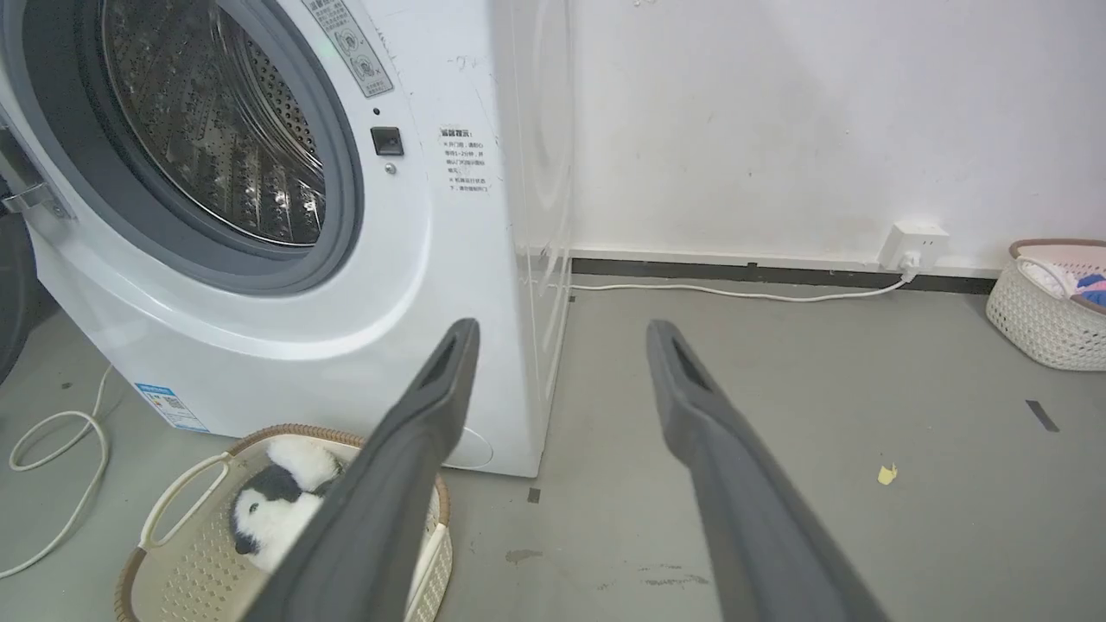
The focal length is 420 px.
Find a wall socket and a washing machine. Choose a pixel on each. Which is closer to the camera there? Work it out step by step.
Wall socket: at (919, 238), depth ≈ 80.2 cm
Washing machine: at (286, 167), depth ≈ 59.2 cm
Compare the depths: 59.2 < 80.2
Answer: washing machine
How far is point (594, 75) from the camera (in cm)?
74.0
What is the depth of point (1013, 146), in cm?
71.4
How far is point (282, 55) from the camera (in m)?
0.299
